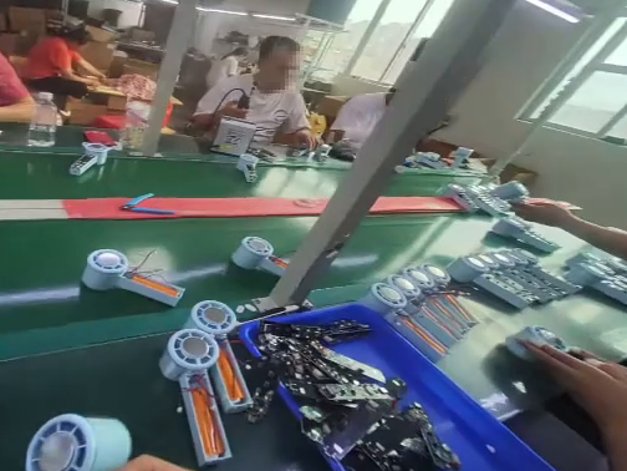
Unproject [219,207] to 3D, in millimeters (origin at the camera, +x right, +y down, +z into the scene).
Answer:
(-222, -88, 914)

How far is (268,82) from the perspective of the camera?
149.3 centimetres

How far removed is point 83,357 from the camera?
16.28 inches

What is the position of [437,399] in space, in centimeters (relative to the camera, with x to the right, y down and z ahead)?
(14.2, 27.3, 62.4)

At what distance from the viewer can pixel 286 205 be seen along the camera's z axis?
1.043 m

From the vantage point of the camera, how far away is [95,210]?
26.97 inches

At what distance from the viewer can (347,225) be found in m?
0.550

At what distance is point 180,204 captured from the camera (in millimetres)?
848

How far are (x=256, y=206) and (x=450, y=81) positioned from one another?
63.2 cm

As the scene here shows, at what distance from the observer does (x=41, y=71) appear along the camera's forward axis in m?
2.293

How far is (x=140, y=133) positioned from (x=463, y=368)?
3.224 ft

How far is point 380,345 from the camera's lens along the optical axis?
67.3cm

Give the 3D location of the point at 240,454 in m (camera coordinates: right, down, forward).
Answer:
(-0.083, 0.302, 0.457)

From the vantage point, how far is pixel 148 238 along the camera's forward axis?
30.66 inches

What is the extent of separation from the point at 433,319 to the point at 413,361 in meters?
0.120
